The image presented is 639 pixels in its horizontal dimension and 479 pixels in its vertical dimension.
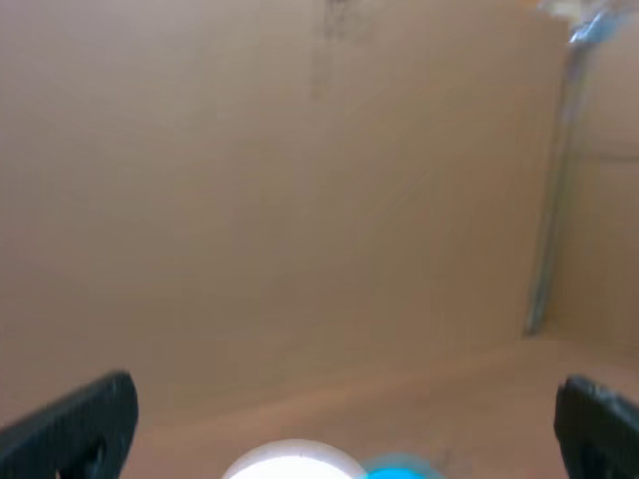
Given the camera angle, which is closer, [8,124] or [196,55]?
[8,124]

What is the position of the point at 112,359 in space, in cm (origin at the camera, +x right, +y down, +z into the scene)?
(-27.7, 16.2, 59.6)

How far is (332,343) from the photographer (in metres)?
0.74

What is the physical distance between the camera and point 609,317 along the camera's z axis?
86.0 cm

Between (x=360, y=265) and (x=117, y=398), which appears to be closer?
(x=117, y=398)

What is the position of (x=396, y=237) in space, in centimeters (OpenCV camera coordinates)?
(13.4, -0.3, 74.8)

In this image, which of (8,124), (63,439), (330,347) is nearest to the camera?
(63,439)

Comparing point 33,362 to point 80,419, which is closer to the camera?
point 80,419

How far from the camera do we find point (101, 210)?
1.809 ft

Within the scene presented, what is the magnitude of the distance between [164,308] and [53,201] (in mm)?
190

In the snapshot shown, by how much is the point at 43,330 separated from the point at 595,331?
997mm

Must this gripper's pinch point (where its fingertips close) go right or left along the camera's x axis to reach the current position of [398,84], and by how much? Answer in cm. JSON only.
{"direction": "right", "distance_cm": 12.2}

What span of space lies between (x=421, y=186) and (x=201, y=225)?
37.5cm

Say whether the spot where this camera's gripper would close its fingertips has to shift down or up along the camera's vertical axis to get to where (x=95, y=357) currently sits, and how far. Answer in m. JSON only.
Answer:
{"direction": "down", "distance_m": 0.122}

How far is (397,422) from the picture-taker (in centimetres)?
66.7

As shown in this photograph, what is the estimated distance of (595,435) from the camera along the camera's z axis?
77 mm

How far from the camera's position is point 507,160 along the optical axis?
814 millimetres

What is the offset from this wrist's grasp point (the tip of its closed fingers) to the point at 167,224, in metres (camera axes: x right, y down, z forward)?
(-0.206, -0.054, 0.491)

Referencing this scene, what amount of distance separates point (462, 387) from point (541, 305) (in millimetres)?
332

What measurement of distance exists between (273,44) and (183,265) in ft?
1.07

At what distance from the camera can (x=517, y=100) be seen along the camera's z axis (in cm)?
79.1

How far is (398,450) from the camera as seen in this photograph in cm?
60.6

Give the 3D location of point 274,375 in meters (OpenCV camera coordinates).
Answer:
(-0.071, 0.221, 0.706)

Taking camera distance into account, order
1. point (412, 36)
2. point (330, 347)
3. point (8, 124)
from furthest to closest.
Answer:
point (330, 347) > point (412, 36) > point (8, 124)

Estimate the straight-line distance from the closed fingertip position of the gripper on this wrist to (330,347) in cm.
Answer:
66.3

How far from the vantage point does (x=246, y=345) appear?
673mm

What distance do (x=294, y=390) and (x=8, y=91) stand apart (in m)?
0.56
